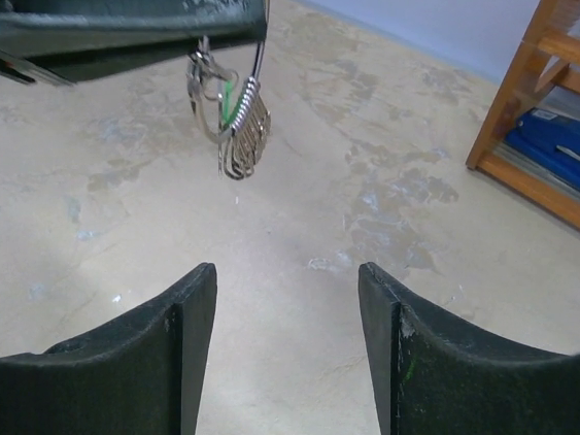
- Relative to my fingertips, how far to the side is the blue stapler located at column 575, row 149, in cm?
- That's 27.9 centimeters right.
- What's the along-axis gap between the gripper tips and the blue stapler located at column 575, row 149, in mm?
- Around 221 millimeters forward.
